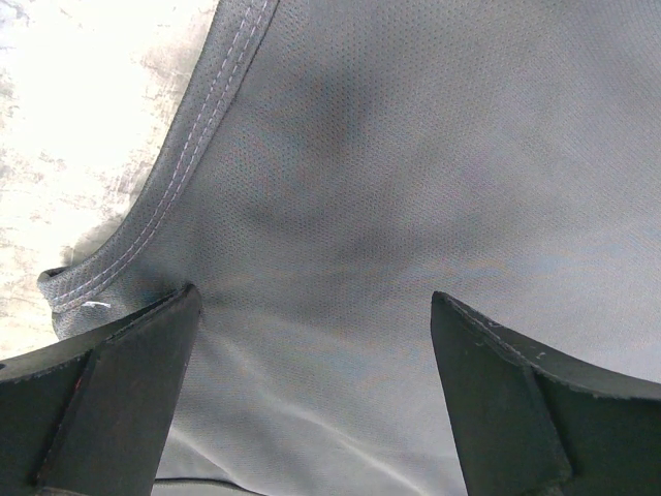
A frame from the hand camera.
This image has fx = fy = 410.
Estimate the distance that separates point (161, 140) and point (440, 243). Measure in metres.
I get 0.105 metres.
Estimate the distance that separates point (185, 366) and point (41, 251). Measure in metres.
I get 0.062 metres.
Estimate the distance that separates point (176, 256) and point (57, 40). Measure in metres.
I get 0.069 metres.
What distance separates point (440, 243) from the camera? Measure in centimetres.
I'd say 15.6 centimetres.
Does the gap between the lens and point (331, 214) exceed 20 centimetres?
no
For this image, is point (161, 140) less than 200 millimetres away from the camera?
yes
